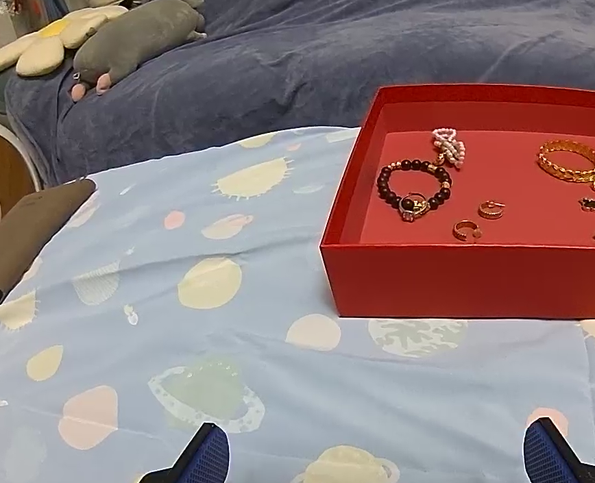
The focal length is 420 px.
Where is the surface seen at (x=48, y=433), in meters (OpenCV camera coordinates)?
(-0.159, 0.105, 0.209)

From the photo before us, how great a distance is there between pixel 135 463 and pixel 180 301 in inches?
4.38

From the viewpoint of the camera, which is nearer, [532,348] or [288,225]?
[532,348]

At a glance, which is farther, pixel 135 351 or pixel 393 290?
pixel 135 351

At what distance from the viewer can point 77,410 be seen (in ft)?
0.715

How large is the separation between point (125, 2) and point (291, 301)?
5.724 feet

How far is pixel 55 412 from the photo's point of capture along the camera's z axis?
0.220 meters

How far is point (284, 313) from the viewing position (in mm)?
239

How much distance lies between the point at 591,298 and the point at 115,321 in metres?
0.290

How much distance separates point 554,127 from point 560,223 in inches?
5.85

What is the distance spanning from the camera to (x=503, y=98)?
1.124ft

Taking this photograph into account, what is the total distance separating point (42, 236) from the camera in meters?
0.409

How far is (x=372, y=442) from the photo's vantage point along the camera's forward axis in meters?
0.164

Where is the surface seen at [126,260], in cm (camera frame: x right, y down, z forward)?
(-13.8, 1.1, 32.3)

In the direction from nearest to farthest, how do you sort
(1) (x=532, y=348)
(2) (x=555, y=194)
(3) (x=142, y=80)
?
(1) (x=532, y=348) → (2) (x=555, y=194) → (3) (x=142, y=80)

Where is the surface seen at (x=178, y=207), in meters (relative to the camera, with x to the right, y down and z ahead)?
(-0.106, -0.033, 0.369)

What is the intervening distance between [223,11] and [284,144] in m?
1.100

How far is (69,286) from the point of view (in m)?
0.311

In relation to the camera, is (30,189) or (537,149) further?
(30,189)

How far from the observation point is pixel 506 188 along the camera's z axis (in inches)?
11.43

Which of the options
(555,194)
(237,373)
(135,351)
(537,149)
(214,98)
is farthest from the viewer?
(214,98)

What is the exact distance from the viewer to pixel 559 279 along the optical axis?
0.566ft

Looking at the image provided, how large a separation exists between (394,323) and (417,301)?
0.018m
